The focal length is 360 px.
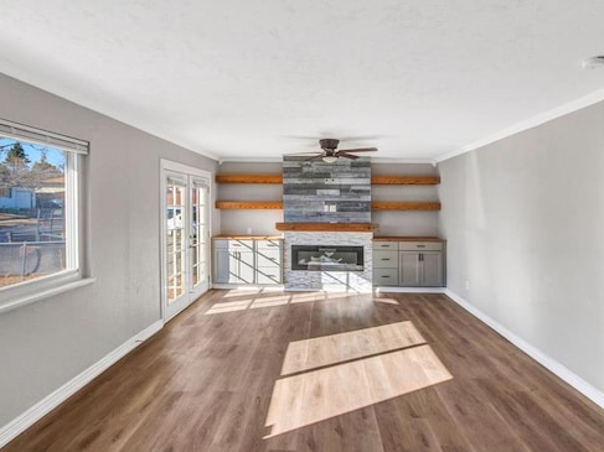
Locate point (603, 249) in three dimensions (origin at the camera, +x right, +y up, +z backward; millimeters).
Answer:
(2290, -175, -2679)

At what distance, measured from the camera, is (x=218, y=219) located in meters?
6.95

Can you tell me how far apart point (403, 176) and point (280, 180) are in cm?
231

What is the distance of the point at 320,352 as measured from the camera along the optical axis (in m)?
3.77

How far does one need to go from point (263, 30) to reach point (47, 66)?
1.55 meters

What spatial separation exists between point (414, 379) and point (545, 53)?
264 cm

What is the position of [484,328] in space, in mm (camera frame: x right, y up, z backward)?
(2249, -1260, -4412)

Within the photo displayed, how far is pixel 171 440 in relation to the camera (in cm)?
239

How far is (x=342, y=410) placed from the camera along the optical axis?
2.70 metres

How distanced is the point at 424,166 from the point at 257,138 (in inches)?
140

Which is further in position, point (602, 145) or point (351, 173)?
point (351, 173)

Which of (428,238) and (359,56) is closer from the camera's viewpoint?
(359,56)

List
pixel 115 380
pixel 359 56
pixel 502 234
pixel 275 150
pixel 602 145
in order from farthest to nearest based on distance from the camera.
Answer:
pixel 275 150 → pixel 502 234 → pixel 115 380 → pixel 602 145 → pixel 359 56

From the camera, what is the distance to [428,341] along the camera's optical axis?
404cm

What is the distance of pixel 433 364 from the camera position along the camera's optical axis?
11.3ft

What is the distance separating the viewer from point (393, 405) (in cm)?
276

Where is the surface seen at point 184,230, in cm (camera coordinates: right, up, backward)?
(-173, -6, -536)

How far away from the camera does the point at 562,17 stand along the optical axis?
1.61m

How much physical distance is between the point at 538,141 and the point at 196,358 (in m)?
3.99

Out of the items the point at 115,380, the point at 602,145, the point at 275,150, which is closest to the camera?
the point at 602,145

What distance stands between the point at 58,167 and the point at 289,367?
2.63 metres

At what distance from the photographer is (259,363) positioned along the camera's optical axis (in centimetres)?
352
